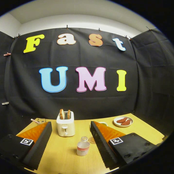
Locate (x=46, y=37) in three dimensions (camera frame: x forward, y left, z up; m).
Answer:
(0.707, 0.467, 0.728)

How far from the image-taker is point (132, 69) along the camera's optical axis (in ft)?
3.268

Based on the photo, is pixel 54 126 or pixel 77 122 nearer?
pixel 54 126

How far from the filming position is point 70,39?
0.787 meters

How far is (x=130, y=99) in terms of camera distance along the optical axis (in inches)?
39.01

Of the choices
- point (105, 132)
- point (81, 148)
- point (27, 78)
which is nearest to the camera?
point (105, 132)

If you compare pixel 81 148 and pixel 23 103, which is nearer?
pixel 81 148

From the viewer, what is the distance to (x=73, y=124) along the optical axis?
440 millimetres

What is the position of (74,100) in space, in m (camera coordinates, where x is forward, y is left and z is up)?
(0.806, 0.133, -0.164)

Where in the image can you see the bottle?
(83, 146)

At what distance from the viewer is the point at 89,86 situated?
0.842m

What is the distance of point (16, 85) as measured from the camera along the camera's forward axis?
0.619 meters

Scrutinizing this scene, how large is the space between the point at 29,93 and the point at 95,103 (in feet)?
2.367

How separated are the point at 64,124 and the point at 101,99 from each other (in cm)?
55.3

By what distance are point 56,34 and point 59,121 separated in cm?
109.6

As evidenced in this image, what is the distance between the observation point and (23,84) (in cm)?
64.2

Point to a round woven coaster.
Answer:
(92, 140)

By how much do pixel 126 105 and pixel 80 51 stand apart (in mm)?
979

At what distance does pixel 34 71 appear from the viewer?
696mm

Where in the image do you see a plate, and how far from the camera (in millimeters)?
(123, 121), 616 millimeters

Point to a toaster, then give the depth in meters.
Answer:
(65, 125), 0.420 meters
